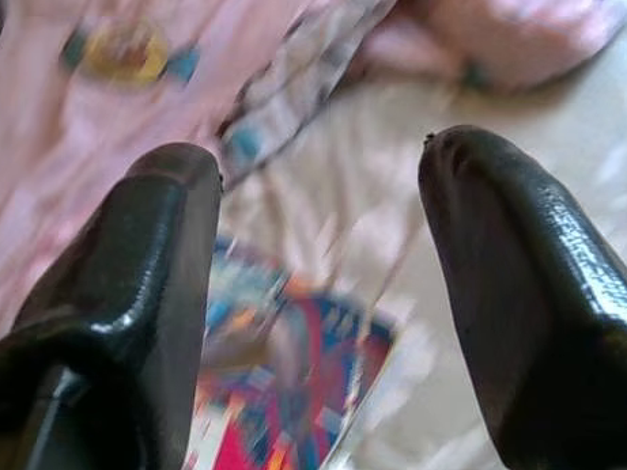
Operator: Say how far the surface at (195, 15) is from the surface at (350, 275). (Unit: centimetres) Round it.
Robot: Somewhere around 30 centimetres.
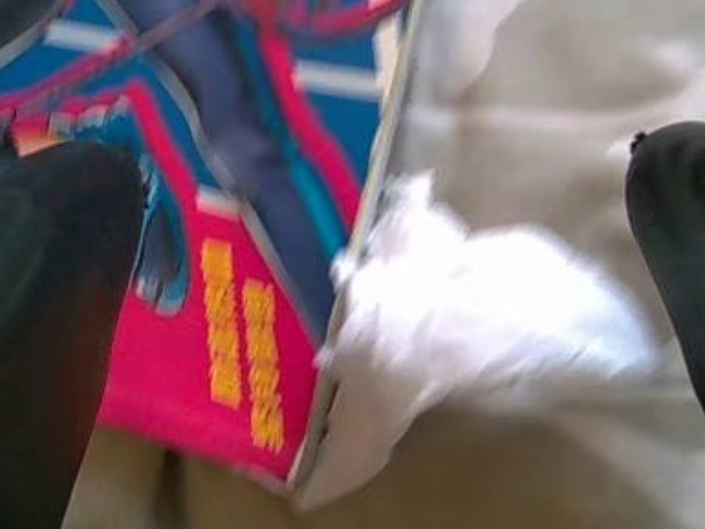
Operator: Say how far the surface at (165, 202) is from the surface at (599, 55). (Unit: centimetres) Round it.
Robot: Somewhere around 9 centimetres.
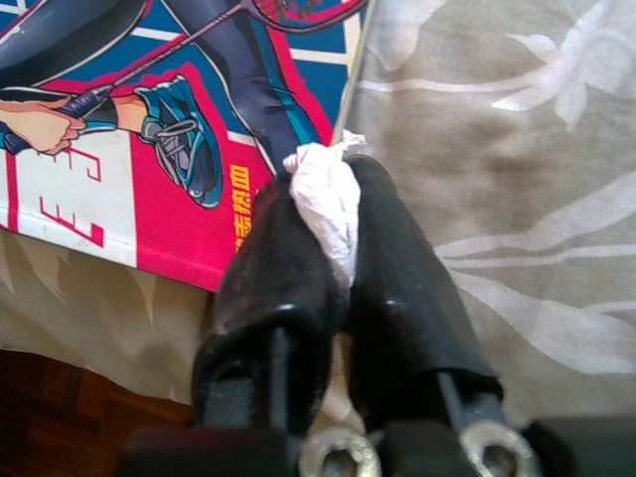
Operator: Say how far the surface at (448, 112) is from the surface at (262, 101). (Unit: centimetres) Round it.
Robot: Somewhere around 5 centimetres.
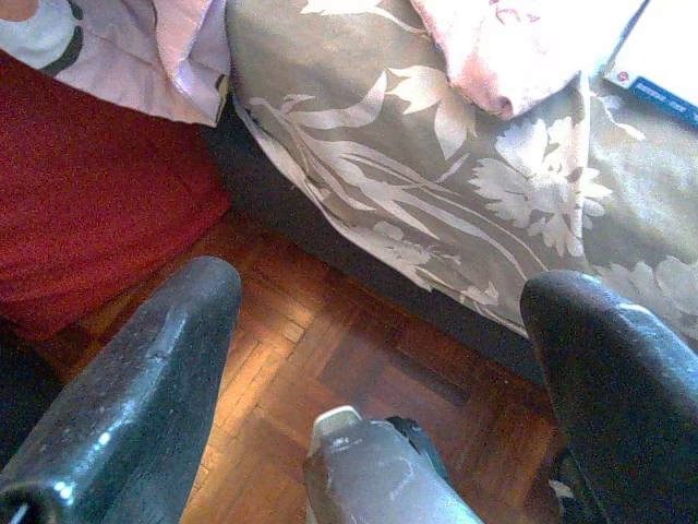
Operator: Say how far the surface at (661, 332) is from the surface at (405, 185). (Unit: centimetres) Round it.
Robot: Somewhere around 32 centimetres.
